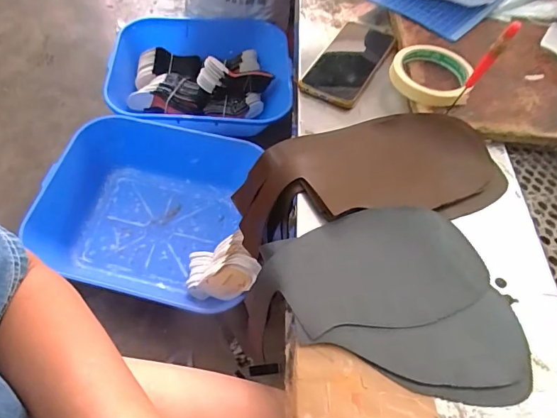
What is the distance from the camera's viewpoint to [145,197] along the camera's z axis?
125.5cm

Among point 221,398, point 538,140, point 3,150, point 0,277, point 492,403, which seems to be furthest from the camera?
point 3,150

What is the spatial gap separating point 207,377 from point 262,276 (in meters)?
0.146

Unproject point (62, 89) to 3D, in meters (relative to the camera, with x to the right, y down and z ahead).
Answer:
(-0.794, -0.438, 1.357)

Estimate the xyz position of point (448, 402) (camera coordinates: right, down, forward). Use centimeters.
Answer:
(12.8, 15.0, 35.2)

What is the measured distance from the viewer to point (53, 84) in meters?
1.355

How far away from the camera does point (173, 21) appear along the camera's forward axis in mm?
1428

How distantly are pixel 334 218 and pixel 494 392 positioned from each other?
0.185 metres

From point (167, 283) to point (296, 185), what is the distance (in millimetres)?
750

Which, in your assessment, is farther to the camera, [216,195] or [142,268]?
[216,195]

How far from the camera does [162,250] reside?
113.4cm

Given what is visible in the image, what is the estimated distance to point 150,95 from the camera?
135.8cm

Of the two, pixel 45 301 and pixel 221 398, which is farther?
pixel 221 398

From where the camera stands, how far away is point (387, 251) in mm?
406

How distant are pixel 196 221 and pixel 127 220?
0.691 ft

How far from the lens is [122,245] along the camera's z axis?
44.19 inches

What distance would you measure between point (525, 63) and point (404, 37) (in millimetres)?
148

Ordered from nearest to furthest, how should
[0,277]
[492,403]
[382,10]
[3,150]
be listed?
[0,277] < [492,403] < [382,10] < [3,150]

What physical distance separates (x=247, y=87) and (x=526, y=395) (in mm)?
1224

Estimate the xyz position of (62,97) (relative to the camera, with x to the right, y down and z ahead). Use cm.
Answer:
(-79.2, -40.9, 135.5)

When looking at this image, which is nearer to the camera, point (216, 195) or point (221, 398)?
point (221, 398)

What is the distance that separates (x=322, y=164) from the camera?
0.448 m

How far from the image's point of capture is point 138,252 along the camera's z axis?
112.0cm
